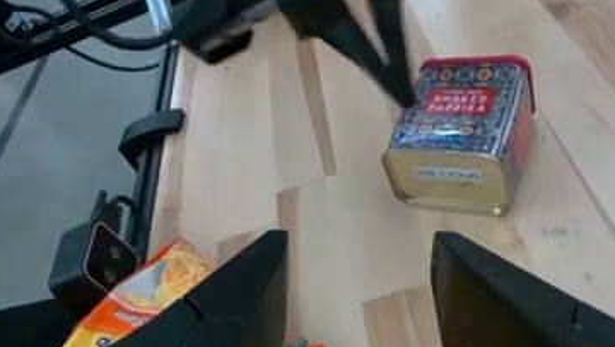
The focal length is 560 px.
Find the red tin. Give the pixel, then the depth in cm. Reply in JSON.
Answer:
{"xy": [462, 130], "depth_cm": 29.6}

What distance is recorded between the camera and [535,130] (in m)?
0.336

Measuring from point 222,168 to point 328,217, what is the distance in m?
0.110

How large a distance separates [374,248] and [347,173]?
0.066 metres

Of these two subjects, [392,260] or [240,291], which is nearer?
[240,291]

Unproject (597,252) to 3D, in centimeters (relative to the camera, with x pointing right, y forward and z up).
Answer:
(14.2, 27.1, -3.9)

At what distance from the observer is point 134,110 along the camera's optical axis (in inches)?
90.63

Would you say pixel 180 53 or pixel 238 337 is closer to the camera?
pixel 238 337

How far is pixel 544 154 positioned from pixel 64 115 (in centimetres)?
252.6

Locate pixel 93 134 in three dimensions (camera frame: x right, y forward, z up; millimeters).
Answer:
(-888, 2293, 163)

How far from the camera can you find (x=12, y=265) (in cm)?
187.3

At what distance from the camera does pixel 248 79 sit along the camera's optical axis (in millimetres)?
495

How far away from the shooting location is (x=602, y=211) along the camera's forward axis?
0.934ft

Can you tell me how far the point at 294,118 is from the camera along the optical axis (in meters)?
0.431

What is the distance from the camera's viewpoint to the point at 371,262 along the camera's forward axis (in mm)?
315

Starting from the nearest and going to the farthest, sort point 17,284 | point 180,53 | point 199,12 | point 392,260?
point 199,12 → point 392,260 → point 180,53 → point 17,284

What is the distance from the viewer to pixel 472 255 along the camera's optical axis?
93 millimetres

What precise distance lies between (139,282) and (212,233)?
6.8 centimetres
